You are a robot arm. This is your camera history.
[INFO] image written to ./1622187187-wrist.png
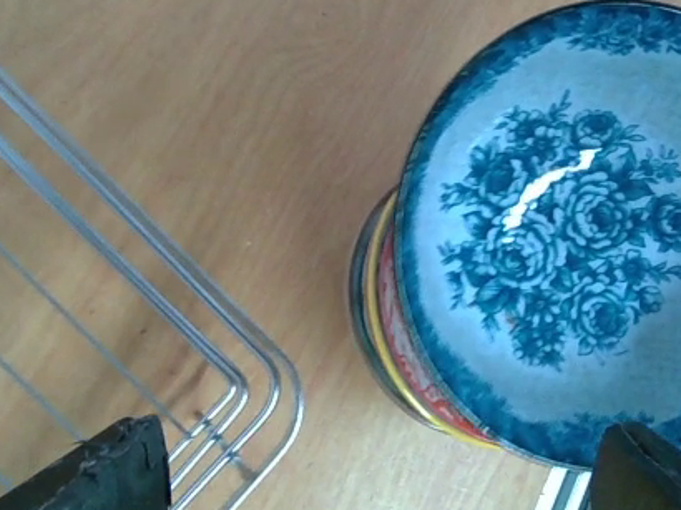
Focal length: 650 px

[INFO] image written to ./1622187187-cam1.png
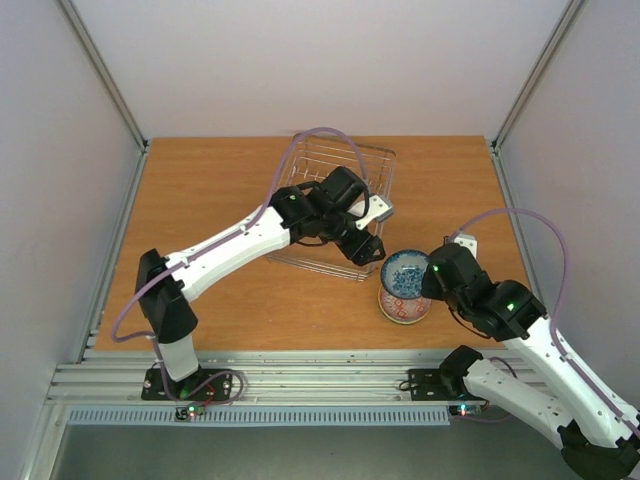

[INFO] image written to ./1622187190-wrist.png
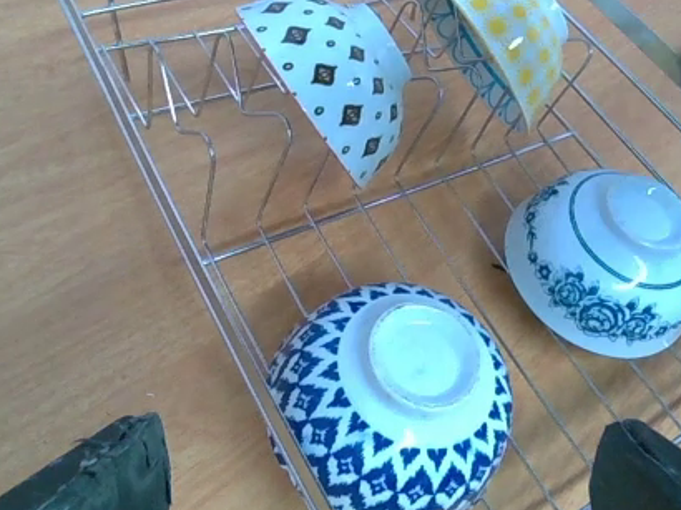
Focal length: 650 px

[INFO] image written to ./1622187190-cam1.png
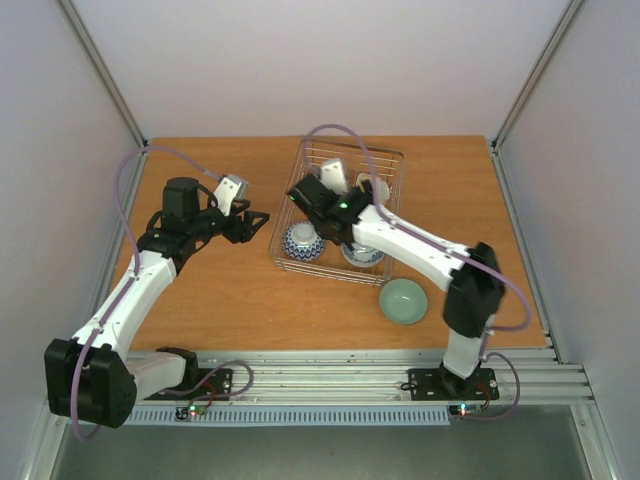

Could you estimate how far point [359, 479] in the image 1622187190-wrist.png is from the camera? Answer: About 26.0 centimetres.
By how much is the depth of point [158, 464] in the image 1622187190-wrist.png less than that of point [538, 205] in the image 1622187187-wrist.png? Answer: 7.7 centimetres.
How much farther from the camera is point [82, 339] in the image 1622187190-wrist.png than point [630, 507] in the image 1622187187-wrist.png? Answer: 25.2 centimetres.
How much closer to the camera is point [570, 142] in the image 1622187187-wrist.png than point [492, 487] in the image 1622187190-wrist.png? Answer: 16.0 centimetres.
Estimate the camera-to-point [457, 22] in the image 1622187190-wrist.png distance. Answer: About 40.7 centimetres.
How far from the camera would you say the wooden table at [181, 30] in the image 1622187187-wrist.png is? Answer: About 33.4 centimetres.
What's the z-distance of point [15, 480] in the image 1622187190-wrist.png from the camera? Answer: About 29.5 centimetres.
